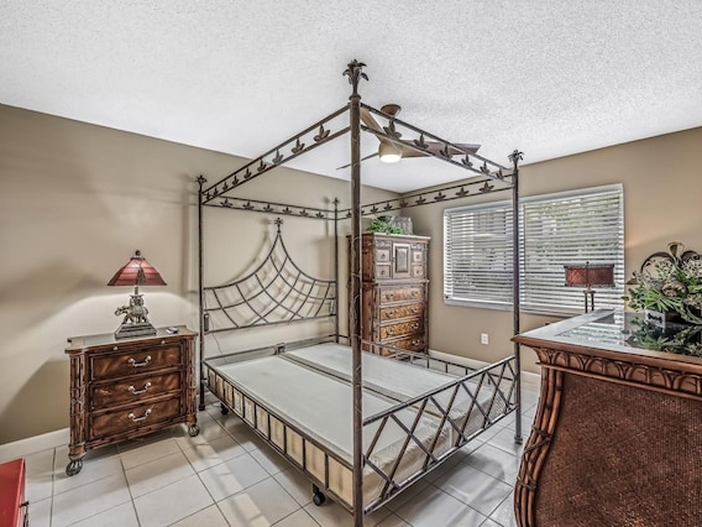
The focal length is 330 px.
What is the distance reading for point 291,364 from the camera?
3247mm

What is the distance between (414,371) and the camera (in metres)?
2.97

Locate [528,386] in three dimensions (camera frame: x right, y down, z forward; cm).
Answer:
(198, 137, 375)

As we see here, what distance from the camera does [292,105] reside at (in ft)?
7.97

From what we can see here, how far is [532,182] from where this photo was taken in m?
3.84

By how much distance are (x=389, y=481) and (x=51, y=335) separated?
269 centimetres

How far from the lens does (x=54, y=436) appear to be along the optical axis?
8.26 feet

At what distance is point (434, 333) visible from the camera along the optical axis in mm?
4789

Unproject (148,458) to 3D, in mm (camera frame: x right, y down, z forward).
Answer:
(-1456, 1399, 2379)

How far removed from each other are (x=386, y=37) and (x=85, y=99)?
2.12 m

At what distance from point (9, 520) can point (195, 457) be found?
1.65 meters

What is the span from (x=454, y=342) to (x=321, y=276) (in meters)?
2.00

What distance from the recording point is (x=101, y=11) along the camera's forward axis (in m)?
1.52

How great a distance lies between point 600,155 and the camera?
3357 millimetres

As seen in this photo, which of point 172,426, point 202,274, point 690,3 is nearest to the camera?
point 690,3

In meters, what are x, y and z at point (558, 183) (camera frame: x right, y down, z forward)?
(2.24, -0.87, 3.64)

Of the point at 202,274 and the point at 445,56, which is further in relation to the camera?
the point at 202,274

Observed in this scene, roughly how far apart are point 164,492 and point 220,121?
2.64 m

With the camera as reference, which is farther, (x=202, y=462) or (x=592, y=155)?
(x=592, y=155)

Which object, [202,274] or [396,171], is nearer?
[202,274]

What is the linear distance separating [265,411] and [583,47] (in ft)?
9.39

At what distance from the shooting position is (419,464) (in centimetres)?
190

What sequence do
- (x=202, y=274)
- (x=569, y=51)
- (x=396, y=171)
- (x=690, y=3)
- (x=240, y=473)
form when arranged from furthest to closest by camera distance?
(x=396, y=171) → (x=202, y=274) → (x=240, y=473) → (x=569, y=51) → (x=690, y=3)
